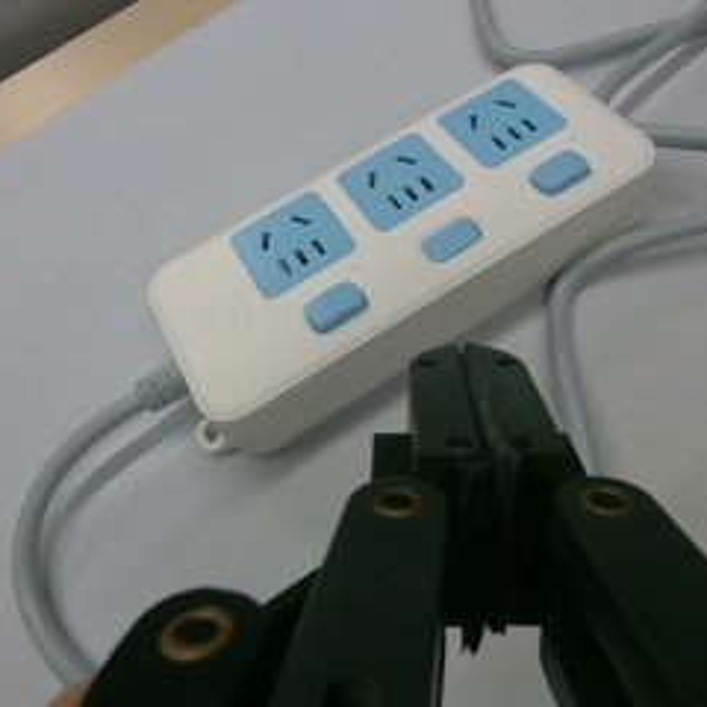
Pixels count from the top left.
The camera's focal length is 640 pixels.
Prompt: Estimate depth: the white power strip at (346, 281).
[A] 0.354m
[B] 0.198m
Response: [B] 0.198m

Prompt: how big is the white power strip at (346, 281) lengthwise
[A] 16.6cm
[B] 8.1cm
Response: [A] 16.6cm

